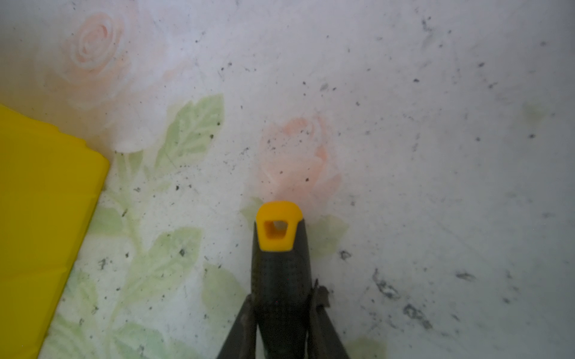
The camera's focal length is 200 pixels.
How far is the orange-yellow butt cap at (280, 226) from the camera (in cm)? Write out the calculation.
Actual span: about 1.7 cm
Edge pixels: (256, 226), (297, 226)
Span in the image = 297 - 256 = 41 px
Depth = focal length * actual span / span in the image = 200 * 1.7 / 41 = 8.3 cm
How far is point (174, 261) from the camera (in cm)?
11.2
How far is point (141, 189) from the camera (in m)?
0.12
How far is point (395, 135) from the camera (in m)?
0.10
